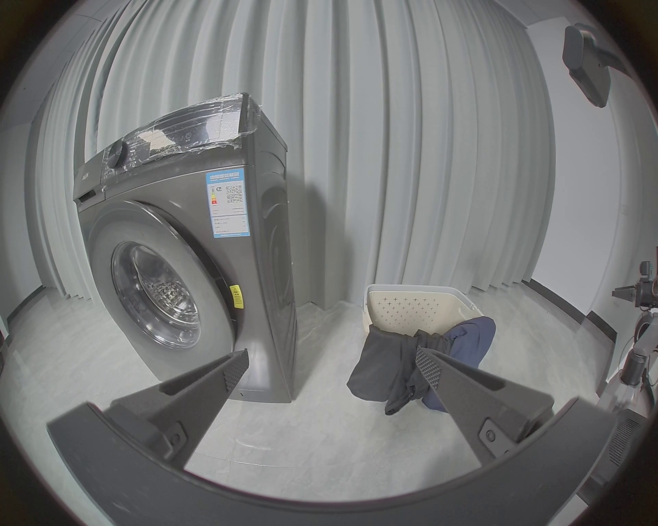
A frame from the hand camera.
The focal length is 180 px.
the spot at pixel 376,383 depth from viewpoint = 15.8 inches
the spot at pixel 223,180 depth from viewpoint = 9.4 inches
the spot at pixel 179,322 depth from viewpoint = 15.6 inches
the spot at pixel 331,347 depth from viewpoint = 30.7 inches
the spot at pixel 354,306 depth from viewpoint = 41.9 inches
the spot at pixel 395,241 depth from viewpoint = 35.8 inches
